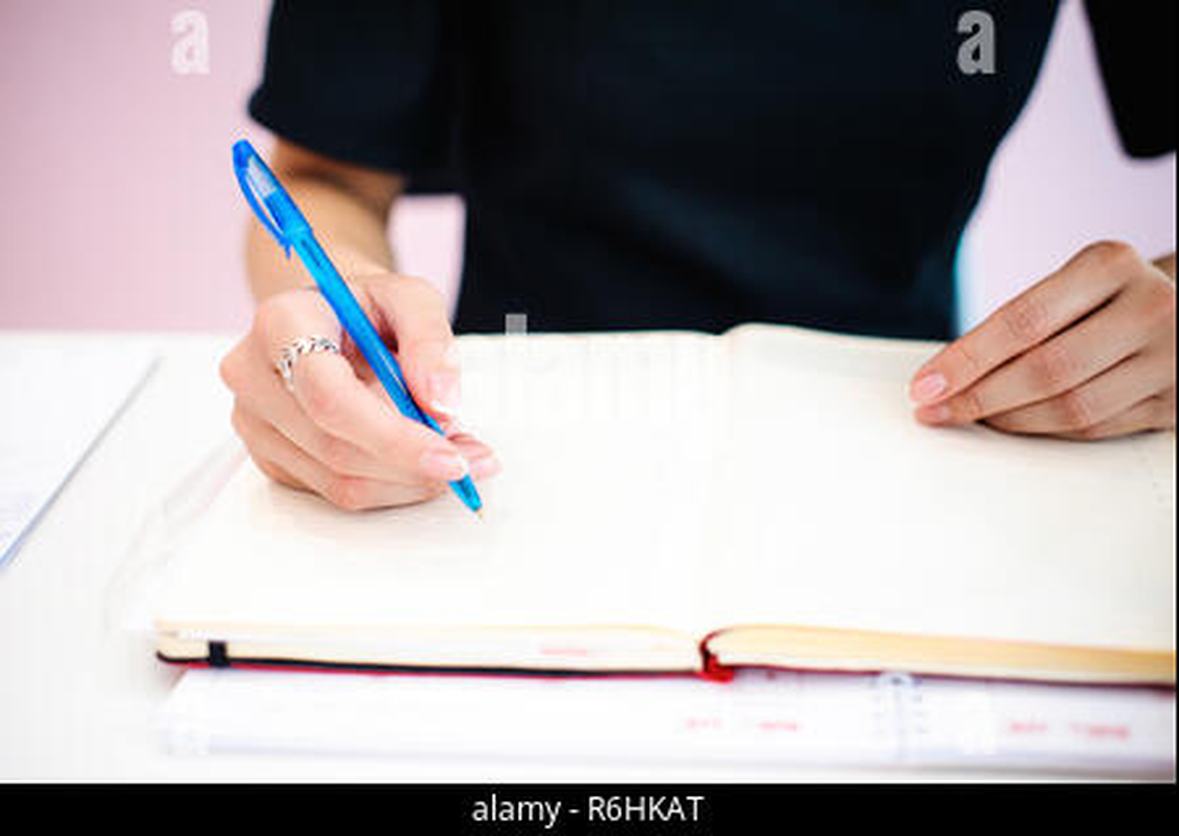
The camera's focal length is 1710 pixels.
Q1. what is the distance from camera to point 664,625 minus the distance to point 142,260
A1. -0.082 m

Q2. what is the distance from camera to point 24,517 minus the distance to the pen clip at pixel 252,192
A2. 0.090 m

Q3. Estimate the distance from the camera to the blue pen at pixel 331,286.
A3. 0.532 m

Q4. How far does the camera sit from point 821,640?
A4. 0.492 m

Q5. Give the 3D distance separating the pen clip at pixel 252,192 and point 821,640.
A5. 0.213 m

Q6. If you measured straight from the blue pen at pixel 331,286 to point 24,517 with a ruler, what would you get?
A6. 0.156 m

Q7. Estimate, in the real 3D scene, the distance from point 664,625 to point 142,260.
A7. 0.223 m

